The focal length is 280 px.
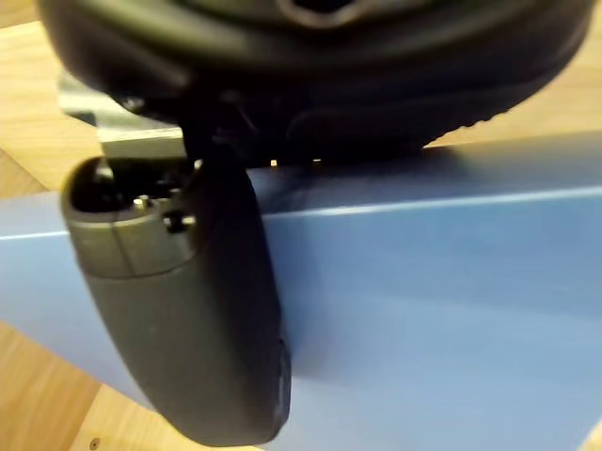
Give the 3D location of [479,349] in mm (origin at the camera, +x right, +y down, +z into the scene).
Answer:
(51, 36, 85)

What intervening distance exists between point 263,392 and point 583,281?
0.083 m

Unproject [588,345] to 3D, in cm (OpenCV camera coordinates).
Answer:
(8.1, 3.4, 8.1)

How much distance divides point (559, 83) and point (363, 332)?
0.195m

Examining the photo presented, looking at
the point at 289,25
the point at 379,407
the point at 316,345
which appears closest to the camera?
the point at 289,25

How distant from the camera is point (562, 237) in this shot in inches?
2.46

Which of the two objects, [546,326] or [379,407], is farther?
[379,407]

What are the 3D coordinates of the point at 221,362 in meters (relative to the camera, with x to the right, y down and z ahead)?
(-0.018, 0.028, 0.061)

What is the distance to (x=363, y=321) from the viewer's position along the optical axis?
0.084 m

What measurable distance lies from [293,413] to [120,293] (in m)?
0.098

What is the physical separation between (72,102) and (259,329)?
0.057m

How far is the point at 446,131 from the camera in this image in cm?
6.3

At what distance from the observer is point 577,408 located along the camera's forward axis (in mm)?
95

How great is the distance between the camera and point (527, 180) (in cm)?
6.1

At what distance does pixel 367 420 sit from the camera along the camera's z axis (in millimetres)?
121

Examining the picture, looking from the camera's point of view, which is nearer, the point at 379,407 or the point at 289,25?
the point at 289,25

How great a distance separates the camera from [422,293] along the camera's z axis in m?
0.075

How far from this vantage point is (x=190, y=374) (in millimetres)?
63

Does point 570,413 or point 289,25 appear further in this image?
point 570,413

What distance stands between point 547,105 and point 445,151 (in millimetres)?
165

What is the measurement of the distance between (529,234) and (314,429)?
121 millimetres

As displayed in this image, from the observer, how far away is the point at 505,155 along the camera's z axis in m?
0.071

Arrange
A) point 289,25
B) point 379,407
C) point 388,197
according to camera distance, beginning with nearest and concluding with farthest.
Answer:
1. point 289,25
2. point 388,197
3. point 379,407
